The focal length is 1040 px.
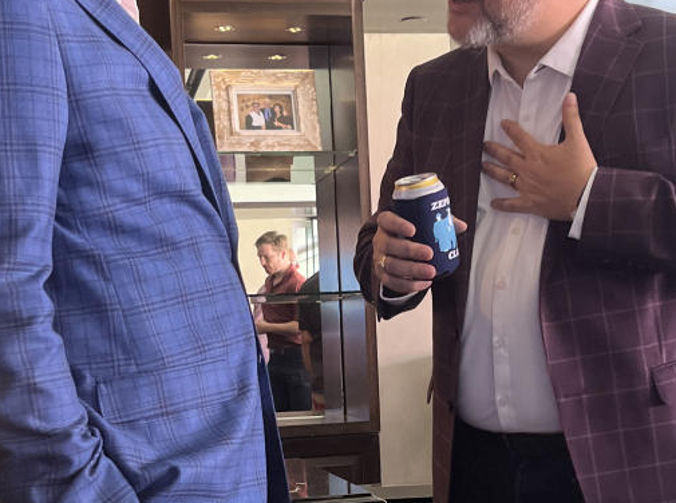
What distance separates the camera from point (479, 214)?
139cm

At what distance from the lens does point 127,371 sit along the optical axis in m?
0.91

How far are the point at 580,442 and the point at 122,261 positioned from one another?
59cm

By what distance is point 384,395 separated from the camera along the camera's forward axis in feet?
15.4

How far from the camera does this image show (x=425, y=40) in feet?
15.7

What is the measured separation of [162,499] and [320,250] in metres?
2.68

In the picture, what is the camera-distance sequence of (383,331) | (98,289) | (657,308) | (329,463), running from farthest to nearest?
(383,331) > (329,463) > (657,308) > (98,289)

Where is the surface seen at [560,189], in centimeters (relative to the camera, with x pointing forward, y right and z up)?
(122, 26, 7)

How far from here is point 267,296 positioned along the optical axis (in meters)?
3.54

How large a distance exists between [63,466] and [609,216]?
0.66 m

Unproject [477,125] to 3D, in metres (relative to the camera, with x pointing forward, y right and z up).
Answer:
(1.41, 0.19, 0.17)

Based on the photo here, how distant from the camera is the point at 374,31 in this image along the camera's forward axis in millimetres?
4560

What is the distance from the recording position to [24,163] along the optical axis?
0.86 meters

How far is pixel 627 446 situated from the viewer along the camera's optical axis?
1.21 m

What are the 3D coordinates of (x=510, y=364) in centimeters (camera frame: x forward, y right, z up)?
(129, 21, -14)

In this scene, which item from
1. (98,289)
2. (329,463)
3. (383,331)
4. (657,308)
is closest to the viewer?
(98,289)

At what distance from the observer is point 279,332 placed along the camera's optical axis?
354 centimetres

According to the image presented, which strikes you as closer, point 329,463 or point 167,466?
point 167,466

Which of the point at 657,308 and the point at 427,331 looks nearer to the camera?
the point at 657,308

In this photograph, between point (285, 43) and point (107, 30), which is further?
point (285, 43)

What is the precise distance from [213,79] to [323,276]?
2.50 ft

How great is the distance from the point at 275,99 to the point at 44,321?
2718 mm

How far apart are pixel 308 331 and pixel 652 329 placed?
7.81 ft
